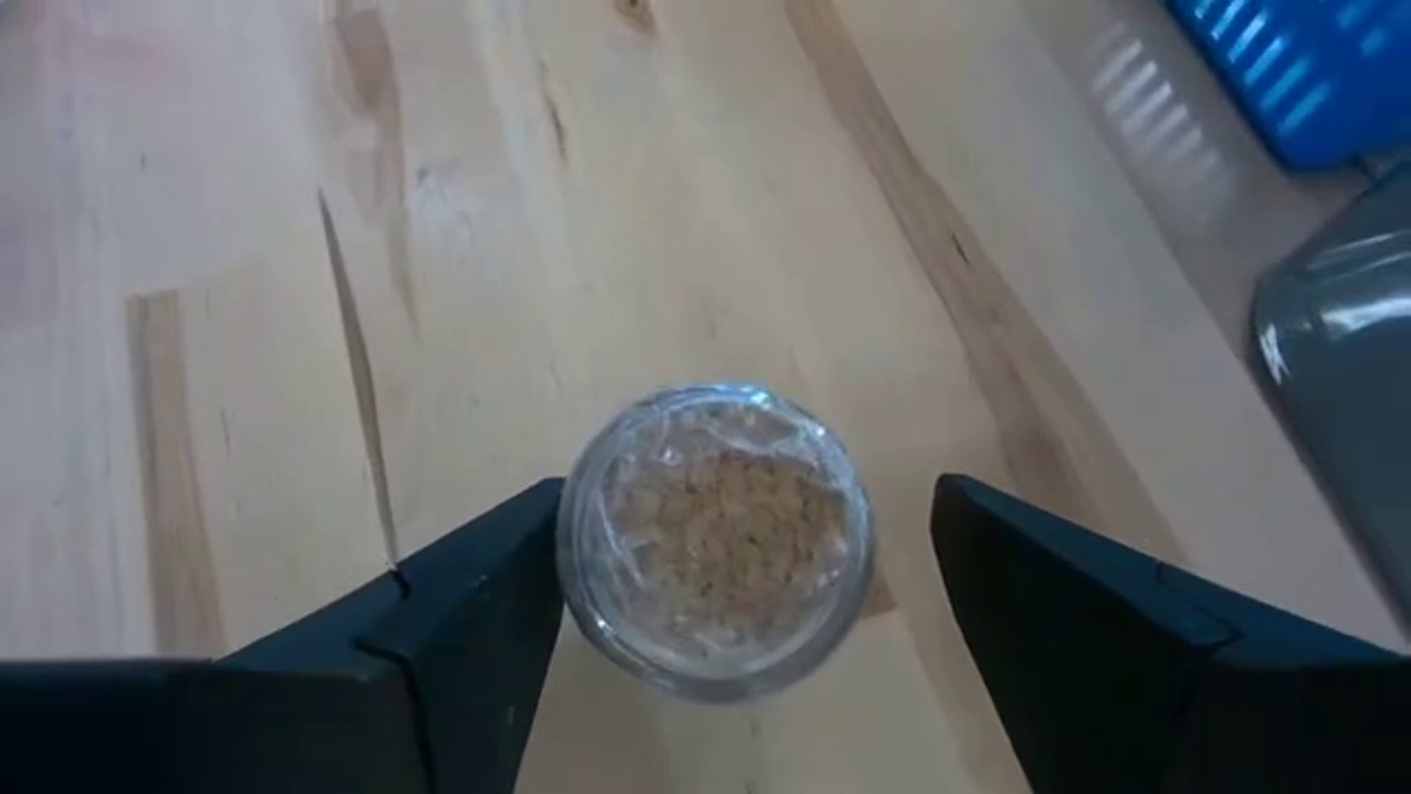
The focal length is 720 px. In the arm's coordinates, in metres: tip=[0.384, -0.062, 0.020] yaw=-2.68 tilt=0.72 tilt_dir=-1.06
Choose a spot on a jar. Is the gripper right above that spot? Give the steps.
Jar: pixel (715, 541)
Spot straight below the gripper: (769, 514)
Offset right in the picture ≈ -0.008 m
Offset up in the picture ≈ -0.009 m
Picture right, in the arm's axes = (cos(yaw), sin(yaw)) = (cos(-2.68), sin(-2.68)) = (-0.895, -0.445)
Picture up, in the arm's axes = (-sin(yaw), cos(yaw)) = (0.445, -0.895)
Move = offset right · picture right + offset up · picture up = -0.008 · (-0.895, -0.445) + (-0.009) · (0.445, -0.895) = (0.003, 0.012) m
Goal = tip + move = (0.384, -0.062) + (0.003, 0.012) = (0.387, -0.050) m
Distance to move = √(0.003² + 0.012²) = 0.012 m
Lined up (within 0.02 m)? 0.012 < 0.02, so yes
